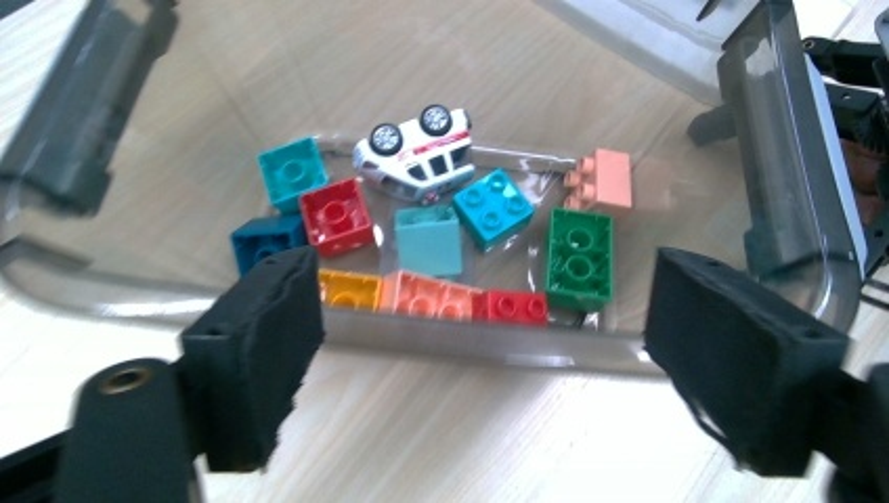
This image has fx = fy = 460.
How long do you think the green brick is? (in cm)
5.1cm

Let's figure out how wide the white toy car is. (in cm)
5.9cm

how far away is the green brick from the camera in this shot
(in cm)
24.1cm

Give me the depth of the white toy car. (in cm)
23.1cm

